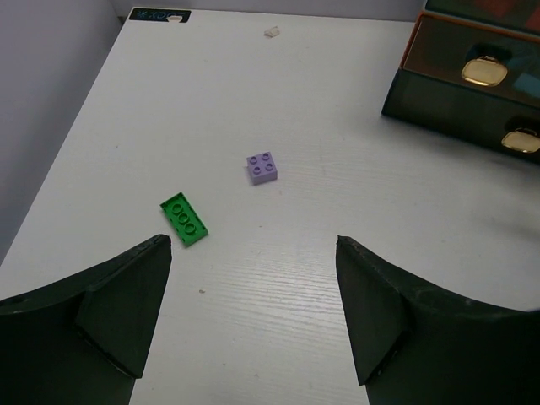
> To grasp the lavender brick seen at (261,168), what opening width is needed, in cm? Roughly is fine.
3
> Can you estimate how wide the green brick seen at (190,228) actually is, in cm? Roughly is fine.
3
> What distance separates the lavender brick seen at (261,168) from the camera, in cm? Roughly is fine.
42
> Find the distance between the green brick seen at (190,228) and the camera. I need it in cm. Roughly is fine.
40
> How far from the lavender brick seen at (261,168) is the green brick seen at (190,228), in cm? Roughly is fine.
11
